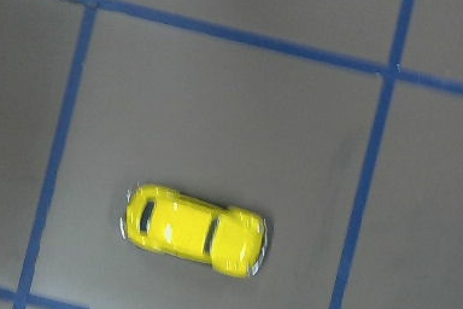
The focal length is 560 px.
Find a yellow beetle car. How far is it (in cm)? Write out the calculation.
Pixel: (166, 221)
Endpoints: (126, 210), (265, 250)
Size in the image = √((265 - 126)² + (250 - 210)²) = 145 px
Real size ≈ 11.1 cm
Depth = focal length × real size / size in the image = 560 × 11.1 / 145 = 42.9 cm
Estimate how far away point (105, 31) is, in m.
0.44
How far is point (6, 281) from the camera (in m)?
0.44
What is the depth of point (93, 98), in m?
0.44
